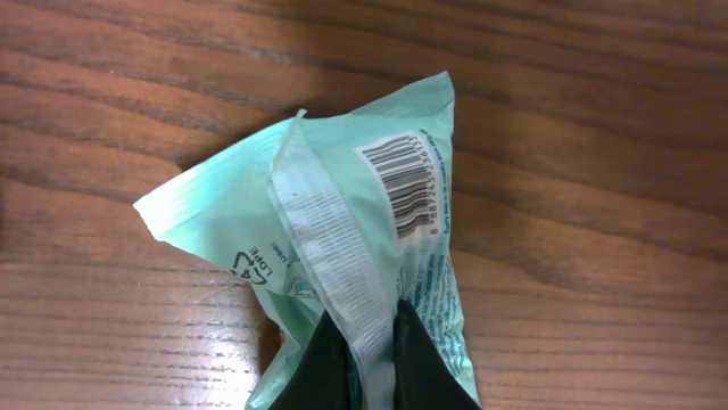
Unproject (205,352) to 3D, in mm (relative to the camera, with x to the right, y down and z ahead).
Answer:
(-46, 44, 109)

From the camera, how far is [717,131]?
120mm

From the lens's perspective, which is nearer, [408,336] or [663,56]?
[408,336]

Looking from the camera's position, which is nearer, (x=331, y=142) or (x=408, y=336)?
(x=408, y=336)

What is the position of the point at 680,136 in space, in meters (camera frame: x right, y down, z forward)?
(0.104, -0.022, 0.119)

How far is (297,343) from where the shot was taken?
101 mm

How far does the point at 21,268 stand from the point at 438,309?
0.391 ft

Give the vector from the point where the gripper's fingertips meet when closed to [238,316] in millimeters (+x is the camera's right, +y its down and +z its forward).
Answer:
(-36, -1, 14)

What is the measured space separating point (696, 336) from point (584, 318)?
0.135 feet

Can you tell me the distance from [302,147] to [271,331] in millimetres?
57

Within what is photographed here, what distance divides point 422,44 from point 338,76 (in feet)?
0.089

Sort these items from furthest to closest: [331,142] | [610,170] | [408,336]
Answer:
1. [610,170]
2. [331,142]
3. [408,336]

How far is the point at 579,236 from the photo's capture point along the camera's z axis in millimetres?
117

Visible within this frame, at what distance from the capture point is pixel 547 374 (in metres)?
0.119

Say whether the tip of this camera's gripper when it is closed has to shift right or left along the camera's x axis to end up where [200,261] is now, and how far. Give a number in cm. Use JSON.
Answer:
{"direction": "left", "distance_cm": 4.6}

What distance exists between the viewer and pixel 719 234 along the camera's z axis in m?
0.122

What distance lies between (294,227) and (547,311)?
8.8 cm

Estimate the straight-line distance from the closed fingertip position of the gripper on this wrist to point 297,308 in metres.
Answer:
0.020

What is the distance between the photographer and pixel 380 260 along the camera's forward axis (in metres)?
0.091

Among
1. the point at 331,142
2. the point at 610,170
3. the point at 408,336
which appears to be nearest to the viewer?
the point at 408,336

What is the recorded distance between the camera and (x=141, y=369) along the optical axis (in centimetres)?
10.8

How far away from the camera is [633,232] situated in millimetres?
119

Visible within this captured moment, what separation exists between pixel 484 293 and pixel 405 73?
7.2 cm

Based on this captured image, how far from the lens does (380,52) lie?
109 mm

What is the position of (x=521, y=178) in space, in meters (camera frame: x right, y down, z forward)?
(0.050, -0.008, 0.115)

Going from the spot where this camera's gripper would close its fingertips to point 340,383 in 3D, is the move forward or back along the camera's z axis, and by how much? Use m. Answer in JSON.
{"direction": "back", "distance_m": 0.032}
